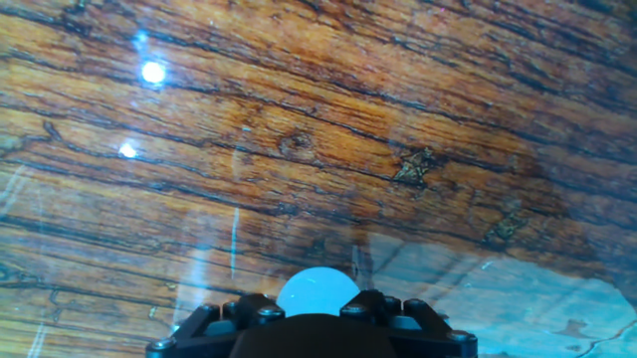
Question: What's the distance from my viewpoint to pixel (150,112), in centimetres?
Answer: Approx. 18.7 cm.

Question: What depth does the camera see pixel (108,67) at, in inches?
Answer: Approx. 6.8 in.

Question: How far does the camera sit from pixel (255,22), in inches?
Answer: Approx. 6.5 in.

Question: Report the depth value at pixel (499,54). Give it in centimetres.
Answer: Approx. 18.1 cm.

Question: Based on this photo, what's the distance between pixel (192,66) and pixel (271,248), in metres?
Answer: Approx. 0.117 m.

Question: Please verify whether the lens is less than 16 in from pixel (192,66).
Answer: Yes.

